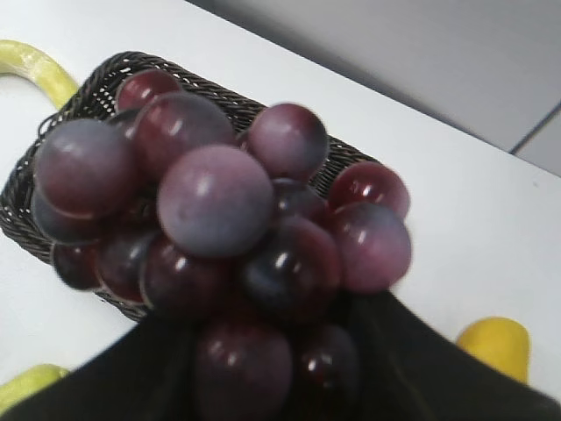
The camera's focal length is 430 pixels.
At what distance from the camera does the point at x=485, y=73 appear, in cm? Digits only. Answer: 39.4
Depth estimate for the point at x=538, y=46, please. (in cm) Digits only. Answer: 35.1
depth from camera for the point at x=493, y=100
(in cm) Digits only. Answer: 40.8
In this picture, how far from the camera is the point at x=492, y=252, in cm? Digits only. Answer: 37.1
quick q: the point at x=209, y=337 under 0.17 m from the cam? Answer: yes
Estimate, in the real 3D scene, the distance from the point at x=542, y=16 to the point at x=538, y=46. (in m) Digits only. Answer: 0.026
